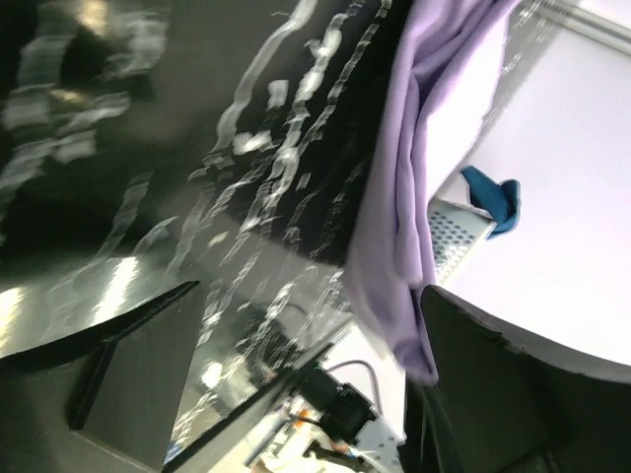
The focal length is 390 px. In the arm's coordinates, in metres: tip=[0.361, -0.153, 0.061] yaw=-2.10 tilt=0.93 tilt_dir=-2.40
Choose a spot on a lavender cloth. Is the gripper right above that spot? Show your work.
Lavender cloth: at (450, 54)
Spot straight below the gripper: (220, 219)
Error right in the picture ≈ 0.122 m
Error up in the picture ≈ 0.024 m
Picture right, in the arm's axes = (cos(yaw), sin(yaw)) = (cos(-2.10), sin(-2.10)) = (-0.505, -0.863)
Picture up, in the arm's axes = (-sin(yaw), cos(yaw)) = (0.863, -0.505)
Move = error right × picture right + error up × picture up = 0.122 × (-0.505, -0.863) + 0.024 × (0.863, -0.505) = (-0.041, -0.117) m
New position = tip + move = (0.361, -0.153) + (-0.041, -0.117) = (0.320, -0.270) m
Length of the move = √((-0.041)² + (-0.117)²) = 0.124 m
Lined up (within 0.02 m)? 0.124 ≥ 0.02, so no
